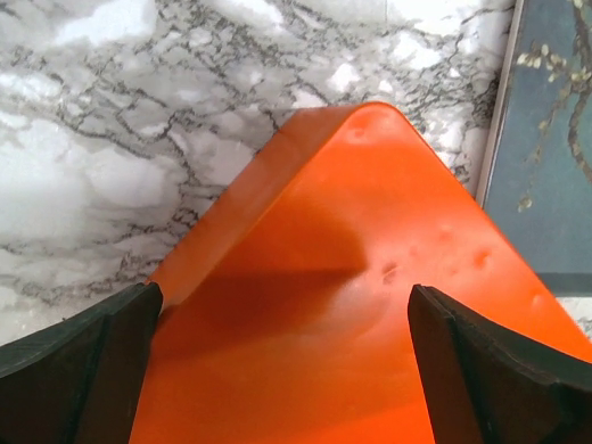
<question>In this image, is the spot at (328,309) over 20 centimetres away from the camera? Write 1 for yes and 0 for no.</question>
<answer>0</answer>
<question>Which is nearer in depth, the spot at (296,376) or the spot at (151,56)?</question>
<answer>The spot at (296,376).</answer>
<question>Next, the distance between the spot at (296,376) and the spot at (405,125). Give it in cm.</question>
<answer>9.5 centimetres.</answer>
